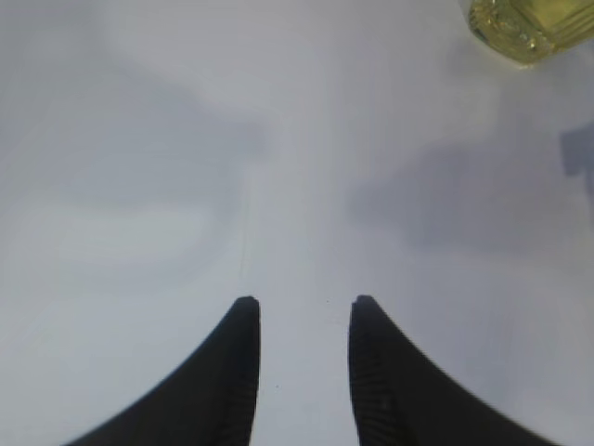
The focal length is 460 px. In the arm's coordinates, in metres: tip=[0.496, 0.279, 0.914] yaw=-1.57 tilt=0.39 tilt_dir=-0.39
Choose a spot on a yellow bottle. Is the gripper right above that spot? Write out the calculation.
Yellow bottle: at (526, 30)
Spot straight below the gripper: (263, 258)
Gap right in the picture ≈ 0.153 m
Gap up in the picture ≈ 0.137 m
Picture right, in the arm's axes = (cos(yaw), sin(yaw)) = (cos(-1.57), sin(-1.57)) = (0.001, -1.000)
Picture up, in the arm's axes = (-sin(yaw), cos(yaw)) = (1.000, 0.001)
Move = gap right × picture right + gap up × picture up = 0.153 × (0.001, -1.000) + 0.137 × (1.000, 0.001) = (0.137, -0.153) m
New position = tip + move = (0.496, 0.279) + (0.137, -0.153) = (0.633, 0.126) m
Length of the move = √(0.137² + (-0.153)²) = 0.205 m
Lined up (within 0.02 m)? 0.205 ≥ 0.02, so no
